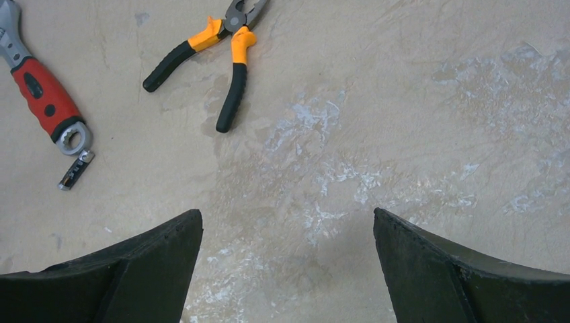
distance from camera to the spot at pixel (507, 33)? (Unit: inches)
Looks like 8.5in.
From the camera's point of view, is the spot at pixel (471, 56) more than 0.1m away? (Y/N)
Y
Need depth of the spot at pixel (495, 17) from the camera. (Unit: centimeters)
Looks like 22.1cm.
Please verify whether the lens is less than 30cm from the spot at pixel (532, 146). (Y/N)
Y
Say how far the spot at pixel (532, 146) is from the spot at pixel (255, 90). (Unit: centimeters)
~21.0cm
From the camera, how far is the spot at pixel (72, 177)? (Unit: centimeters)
It's about 26.9cm away.
